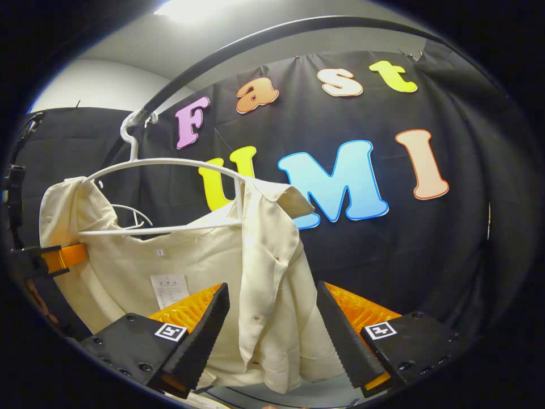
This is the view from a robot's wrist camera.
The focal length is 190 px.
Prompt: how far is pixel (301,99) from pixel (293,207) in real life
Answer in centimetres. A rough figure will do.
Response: ~67 cm.

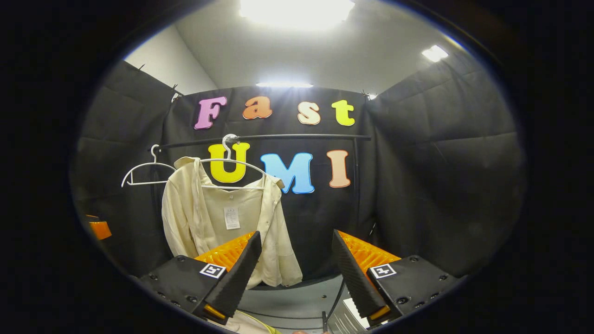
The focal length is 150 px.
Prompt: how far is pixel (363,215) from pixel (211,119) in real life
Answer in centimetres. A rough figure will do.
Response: ~148 cm.

